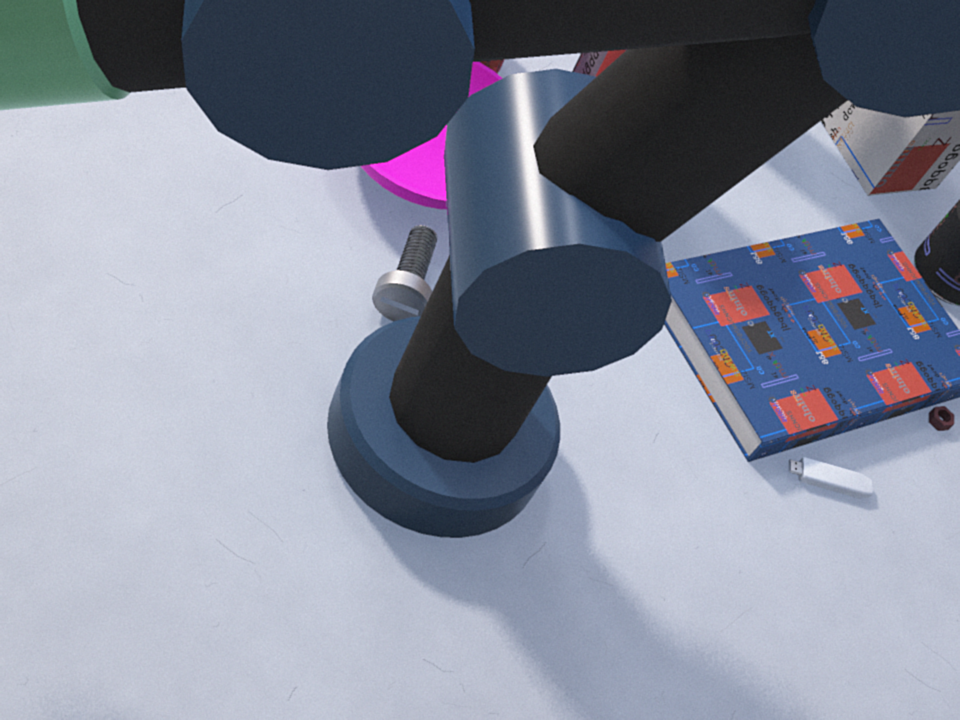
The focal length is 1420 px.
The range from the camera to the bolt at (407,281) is 72 cm.
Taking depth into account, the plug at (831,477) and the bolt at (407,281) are 25 cm apart.
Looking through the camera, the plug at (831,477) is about 77 cm away.
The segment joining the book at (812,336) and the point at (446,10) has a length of 47 cm.
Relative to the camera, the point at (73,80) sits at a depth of 44 cm.
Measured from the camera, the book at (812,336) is 81 cm away.
